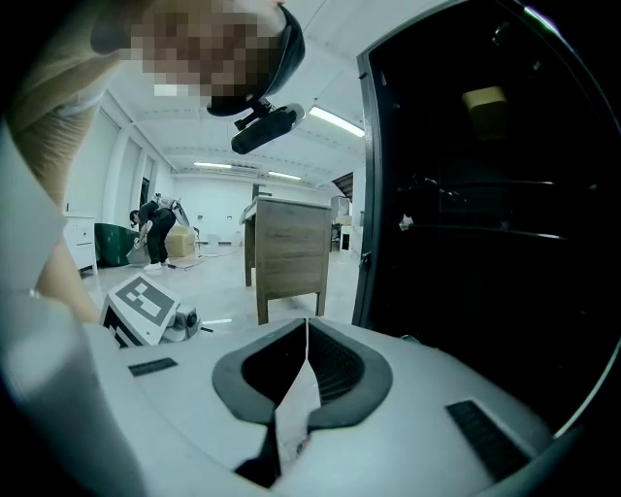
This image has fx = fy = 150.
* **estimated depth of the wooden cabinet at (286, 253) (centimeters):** 87.6
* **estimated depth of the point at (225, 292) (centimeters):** 141.9
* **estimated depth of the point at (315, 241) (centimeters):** 96.2
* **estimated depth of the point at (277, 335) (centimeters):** 8.2
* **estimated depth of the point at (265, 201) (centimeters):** 78.2
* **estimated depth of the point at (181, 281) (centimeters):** 157.2
